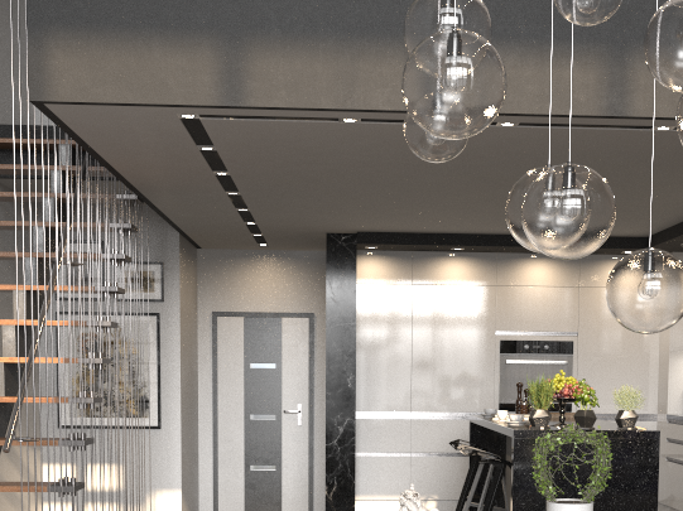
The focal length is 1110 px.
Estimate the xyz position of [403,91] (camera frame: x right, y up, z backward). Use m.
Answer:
(0.14, 0.36, -2.59)

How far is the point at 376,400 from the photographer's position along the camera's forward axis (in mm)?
9686

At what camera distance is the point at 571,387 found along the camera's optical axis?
6721 mm

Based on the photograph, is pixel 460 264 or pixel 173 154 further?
pixel 460 264

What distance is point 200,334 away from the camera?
35.5ft

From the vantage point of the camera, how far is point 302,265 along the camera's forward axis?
10884 millimetres

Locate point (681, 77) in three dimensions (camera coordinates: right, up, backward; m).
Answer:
(0.85, 0.44, -2.85)

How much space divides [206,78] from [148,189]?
2.44 m

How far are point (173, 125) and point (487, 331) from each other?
192 inches

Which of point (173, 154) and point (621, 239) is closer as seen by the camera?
point (173, 154)

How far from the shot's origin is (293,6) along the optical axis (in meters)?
5.17

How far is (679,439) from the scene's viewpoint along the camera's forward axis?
899 centimetres

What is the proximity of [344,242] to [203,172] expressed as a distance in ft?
9.43

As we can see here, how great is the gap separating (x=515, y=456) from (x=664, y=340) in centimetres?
359

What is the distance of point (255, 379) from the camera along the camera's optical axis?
10746mm

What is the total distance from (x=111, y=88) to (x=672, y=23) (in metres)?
2.93

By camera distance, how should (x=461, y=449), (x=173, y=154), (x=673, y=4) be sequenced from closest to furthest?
(x=673, y=4) < (x=173, y=154) < (x=461, y=449)

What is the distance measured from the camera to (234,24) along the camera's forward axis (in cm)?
516

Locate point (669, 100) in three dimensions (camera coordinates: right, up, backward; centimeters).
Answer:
(148, 69, -514)

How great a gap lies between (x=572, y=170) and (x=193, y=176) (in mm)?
4379

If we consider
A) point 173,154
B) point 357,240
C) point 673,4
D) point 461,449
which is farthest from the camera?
point 357,240

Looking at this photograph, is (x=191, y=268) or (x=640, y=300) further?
(x=191, y=268)

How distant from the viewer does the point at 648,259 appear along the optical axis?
305cm
